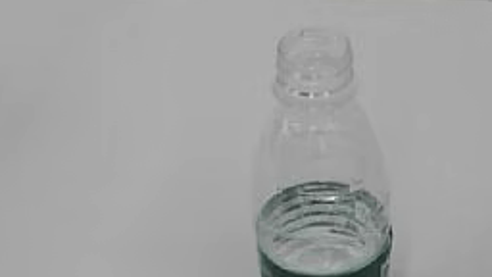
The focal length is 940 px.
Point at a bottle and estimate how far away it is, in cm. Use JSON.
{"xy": [323, 185], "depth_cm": 38.1}
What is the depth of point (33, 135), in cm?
59.7
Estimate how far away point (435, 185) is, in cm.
54.7
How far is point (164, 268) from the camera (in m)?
0.51
